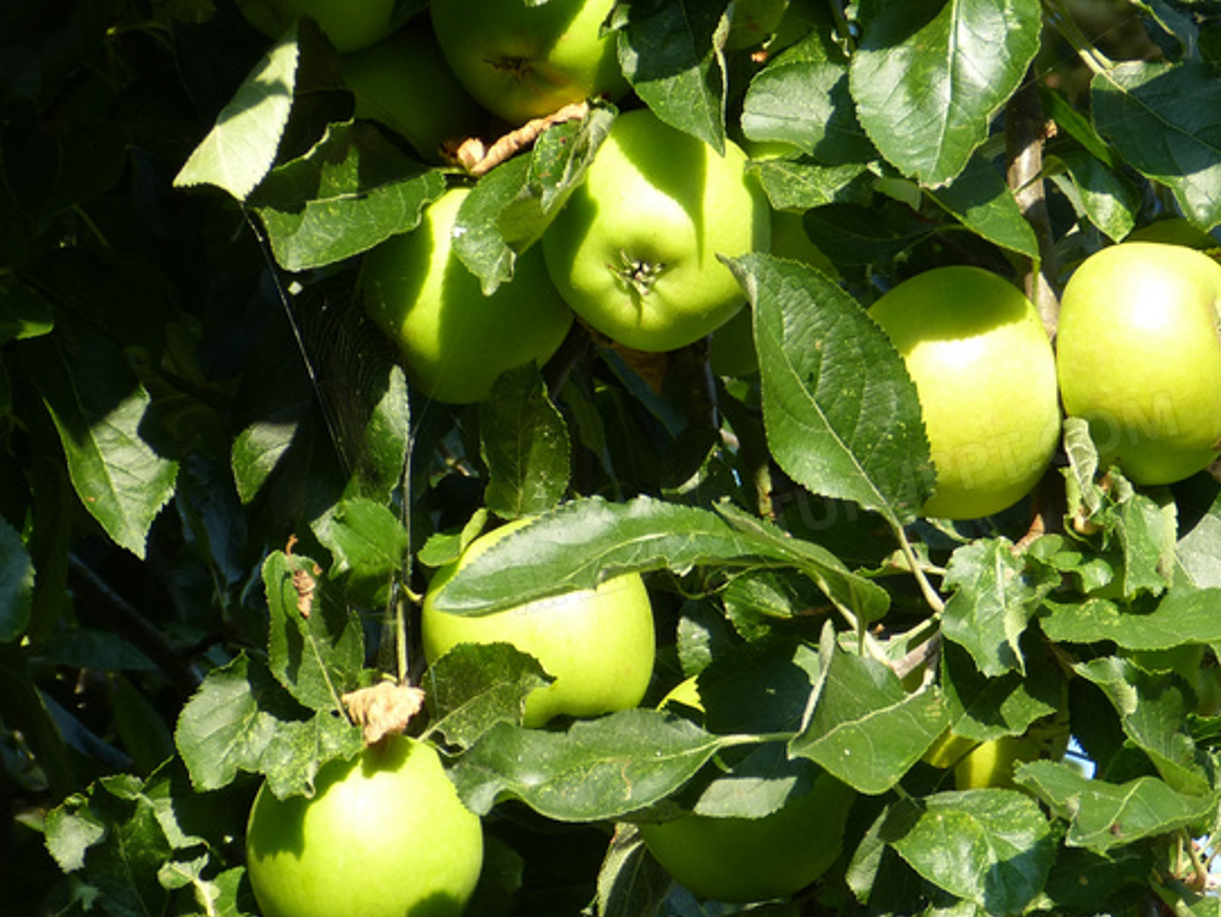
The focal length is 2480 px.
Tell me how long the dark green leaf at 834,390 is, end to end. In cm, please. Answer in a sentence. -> Tip to tip, the dark green leaf at 834,390 measures about 8.7 centimeters.
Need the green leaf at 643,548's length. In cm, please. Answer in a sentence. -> Taking its longest dimension, the green leaf at 643,548 measures about 11.5 centimeters.
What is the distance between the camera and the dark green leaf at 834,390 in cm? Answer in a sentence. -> The dark green leaf at 834,390 has a depth from the camera of 71.5 centimeters.
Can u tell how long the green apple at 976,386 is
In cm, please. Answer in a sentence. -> Based on the photo, the length of the green apple at 976,386 is estimated at 7.4 centimeters.
